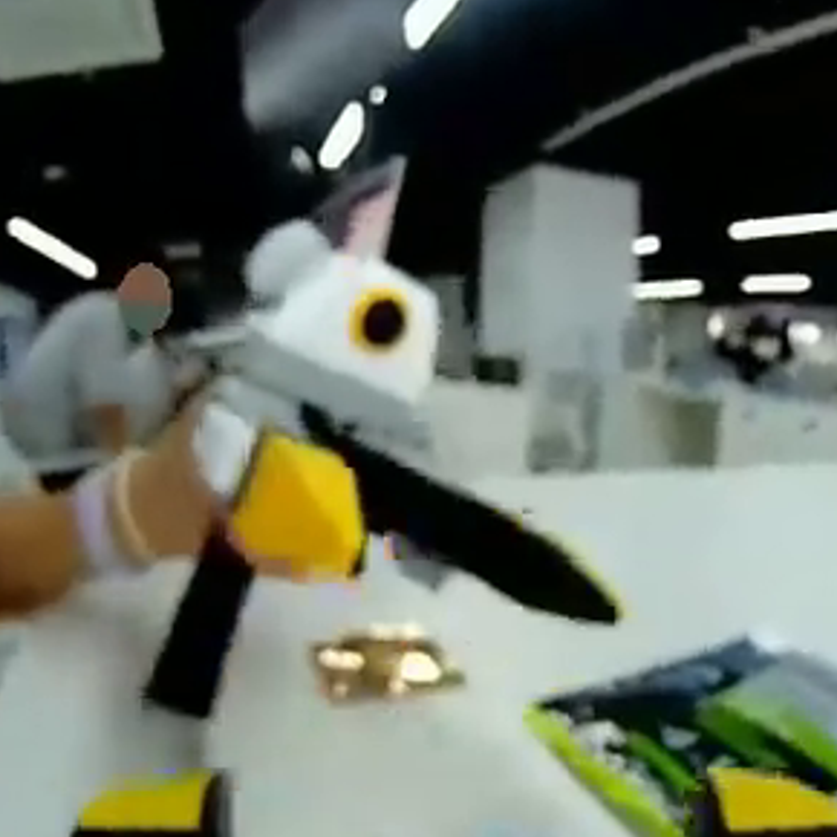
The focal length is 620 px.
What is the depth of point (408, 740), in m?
0.224
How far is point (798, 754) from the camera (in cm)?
19.7
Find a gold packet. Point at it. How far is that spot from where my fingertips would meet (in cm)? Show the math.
Where the fingertips would meet: at (519, 764), depth ≈ 12.8 cm
Gold packet: at (391, 659), depth ≈ 28.6 cm
Forward = object depth − fingertip depth = 28.6 − 12.8 = 15.8 cm
Right of the fingertips ≈ -4.8 cm
Down from the fingertips ≈ 1.4 cm
Straight-line distance = √(forward² + right² + down²) = √(15.8² + (-4.8)² + 1.4²) = 16.6 cm
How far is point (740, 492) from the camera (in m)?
0.673
